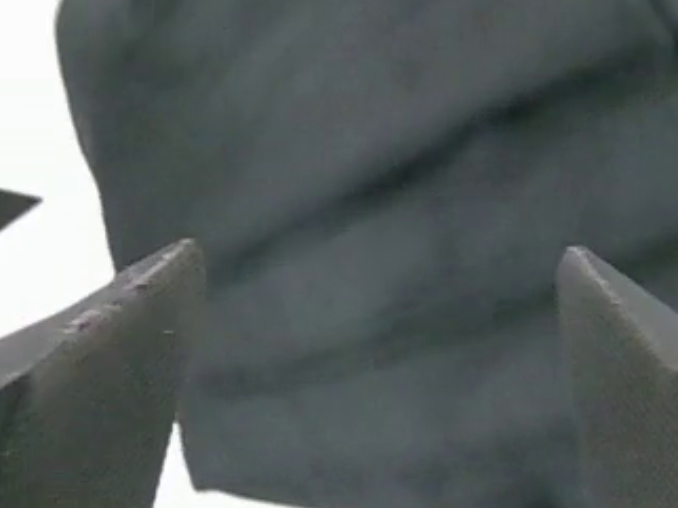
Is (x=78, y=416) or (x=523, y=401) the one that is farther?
(x=523, y=401)

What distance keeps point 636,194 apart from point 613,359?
21.3cm

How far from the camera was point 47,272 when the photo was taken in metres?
0.56

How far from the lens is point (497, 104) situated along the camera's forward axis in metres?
0.33

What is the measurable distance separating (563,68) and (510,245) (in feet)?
0.25

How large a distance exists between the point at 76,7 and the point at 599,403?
0.43 meters

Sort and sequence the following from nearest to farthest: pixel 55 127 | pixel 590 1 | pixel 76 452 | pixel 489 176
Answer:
pixel 76 452 → pixel 590 1 → pixel 489 176 → pixel 55 127

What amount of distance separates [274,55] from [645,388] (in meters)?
0.32

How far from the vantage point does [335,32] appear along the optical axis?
0.36m

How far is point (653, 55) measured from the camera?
0.956 ft

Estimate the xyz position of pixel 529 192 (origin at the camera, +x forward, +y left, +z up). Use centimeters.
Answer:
(33.1, -7.7, 2.5)

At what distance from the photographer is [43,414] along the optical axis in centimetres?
9.3

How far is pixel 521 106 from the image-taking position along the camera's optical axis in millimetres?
324

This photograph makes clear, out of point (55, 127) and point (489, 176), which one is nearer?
point (489, 176)

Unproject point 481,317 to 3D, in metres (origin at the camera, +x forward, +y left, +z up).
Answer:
(0.353, -0.061, -0.026)

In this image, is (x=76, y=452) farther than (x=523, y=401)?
No

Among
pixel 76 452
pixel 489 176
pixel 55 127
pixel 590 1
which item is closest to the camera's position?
pixel 76 452

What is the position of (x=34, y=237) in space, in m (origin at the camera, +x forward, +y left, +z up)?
(0.569, 0.201, 0.013)

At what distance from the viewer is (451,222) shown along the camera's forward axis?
1.155 ft

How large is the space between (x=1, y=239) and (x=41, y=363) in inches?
21.20

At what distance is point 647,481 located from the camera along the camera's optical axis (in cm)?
9.6

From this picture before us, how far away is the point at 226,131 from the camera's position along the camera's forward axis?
0.42 meters

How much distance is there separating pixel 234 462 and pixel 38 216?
8.76 inches
